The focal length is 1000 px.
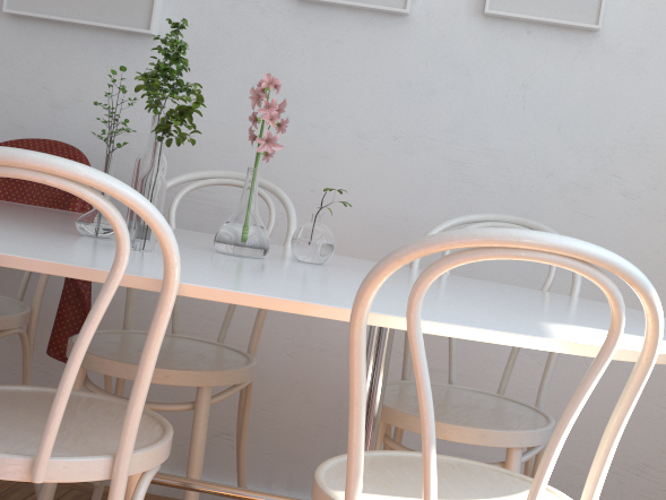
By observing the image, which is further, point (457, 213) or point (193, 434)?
point (457, 213)

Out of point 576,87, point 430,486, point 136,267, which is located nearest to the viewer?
point 430,486

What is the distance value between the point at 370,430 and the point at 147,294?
1223 millimetres

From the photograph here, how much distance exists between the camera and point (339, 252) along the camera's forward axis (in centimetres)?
276

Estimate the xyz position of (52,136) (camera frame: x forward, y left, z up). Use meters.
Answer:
(2.86, 0.78, 0.32)

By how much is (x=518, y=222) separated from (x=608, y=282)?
119cm

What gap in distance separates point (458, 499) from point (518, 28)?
157 cm

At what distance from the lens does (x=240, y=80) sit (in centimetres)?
278

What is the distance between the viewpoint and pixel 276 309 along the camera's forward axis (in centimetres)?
138

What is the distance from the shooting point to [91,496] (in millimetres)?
2771

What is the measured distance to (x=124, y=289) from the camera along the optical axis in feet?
9.36

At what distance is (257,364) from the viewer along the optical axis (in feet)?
9.21

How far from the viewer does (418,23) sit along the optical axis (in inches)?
106

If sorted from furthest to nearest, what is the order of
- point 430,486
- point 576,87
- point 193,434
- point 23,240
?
point 576,87 > point 193,434 > point 23,240 > point 430,486

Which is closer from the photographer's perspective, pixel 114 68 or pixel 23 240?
pixel 23 240

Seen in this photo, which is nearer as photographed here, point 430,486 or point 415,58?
point 430,486

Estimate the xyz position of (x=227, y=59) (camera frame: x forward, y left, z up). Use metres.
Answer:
(2.78, 0.29, 0.53)

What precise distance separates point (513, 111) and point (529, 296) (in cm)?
87

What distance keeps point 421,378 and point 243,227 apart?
0.72m

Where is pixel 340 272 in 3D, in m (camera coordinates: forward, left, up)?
(1.87, -0.02, -0.04)

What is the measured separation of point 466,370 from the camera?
2.73 m

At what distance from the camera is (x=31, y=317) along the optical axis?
2.50 metres

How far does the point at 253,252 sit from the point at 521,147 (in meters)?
1.08
